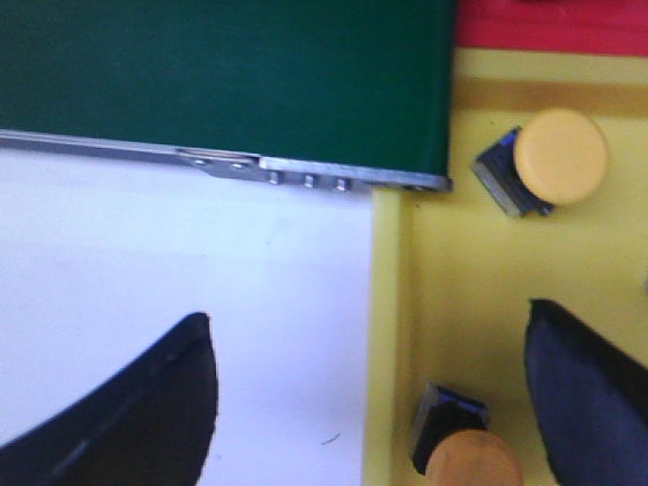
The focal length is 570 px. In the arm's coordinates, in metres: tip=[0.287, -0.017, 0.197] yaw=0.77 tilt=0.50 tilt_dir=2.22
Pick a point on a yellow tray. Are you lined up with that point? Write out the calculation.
Yellow tray: at (460, 267)
Going straight down, the gripper lands at: (356, 305)
Offset right in the image ~ 0.055 m
Offset up in the image ~ 0.019 m
Image right, in the arm's axes = (cos(yaw), sin(yaw)) = (cos(0.77), sin(0.77)) = (0.718, 0.696)
Image up, in the arm's axes = (-sin(yaw), cos(yaw)) = (-0.696, 0.718)
Move = offset right * image right + offset up * image up = 0.055 * (0.718, 0.696) + 0.019 * (-0.696, 0.718) = (0.026, 0.052) m
New position = tip + move = (0.287, -0.017) + (0.026, 0.052) = (0.313, 0.035) m
Length of the move = sqrt(0.026**2 + 0.052**2) = 0.058 m
Lined up (within 0.02 m)? 0.058 >= 0.02, so no
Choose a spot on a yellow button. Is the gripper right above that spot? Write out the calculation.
Yellow button: at (560, 150)
Going straight down, the gripper lands at: (356, 305)
Offset right in the image ~ 0.080 m
Offset up in the image ~ 0.064 m
Image right, in the arm's axes = (cos(yaw), sin(yaw)) = (cos(0.77), sin(0.77)) = (0.718, 0.696)
Image up, in the arm's axes = (-sin(yaw), cos(yaw)) = (-0.696, 0.718)
Move = offset right * image right + offset up * image up = 0.080 * (0.718, 0.696) + 0.064 * (-0.696, 0.718) = (0.013, 0.102) m
New position = tip + move = (0.287, -0.017) + (0.013, 0.102) = (0.300, 0.085) m
Length of the move = sqrt(0.013**2 + 0.102**2) = 0.103 m
Lined up (within 0.02 m)? 0.103 >= 0.02, so no
